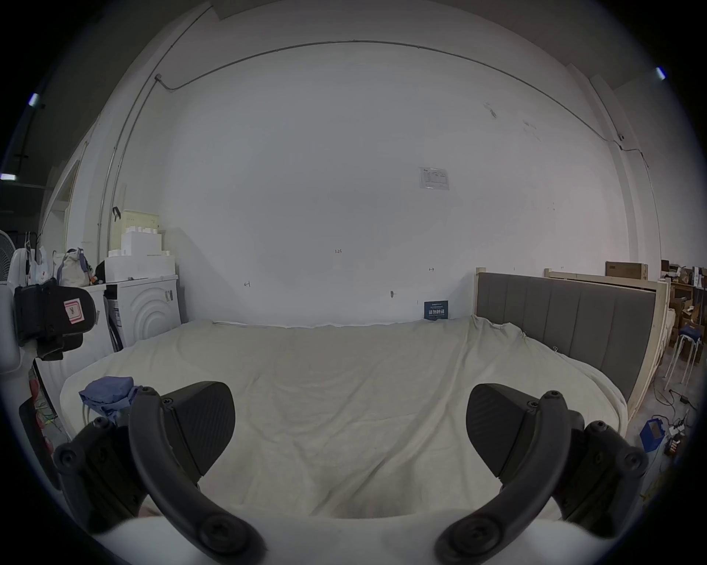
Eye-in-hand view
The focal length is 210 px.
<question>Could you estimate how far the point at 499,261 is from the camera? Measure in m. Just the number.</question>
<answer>1.32</answer>
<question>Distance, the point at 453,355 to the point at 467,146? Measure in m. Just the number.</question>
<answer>1.54</answer>
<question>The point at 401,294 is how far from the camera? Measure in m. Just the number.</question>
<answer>1.33</answer>
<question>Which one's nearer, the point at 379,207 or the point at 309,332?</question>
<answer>point at 309,332</answer>
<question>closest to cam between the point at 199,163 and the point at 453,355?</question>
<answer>point at 453,355</answer>
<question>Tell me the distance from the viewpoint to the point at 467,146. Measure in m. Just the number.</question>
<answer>1.25</answer>
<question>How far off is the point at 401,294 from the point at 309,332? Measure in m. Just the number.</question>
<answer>0.63</answer>
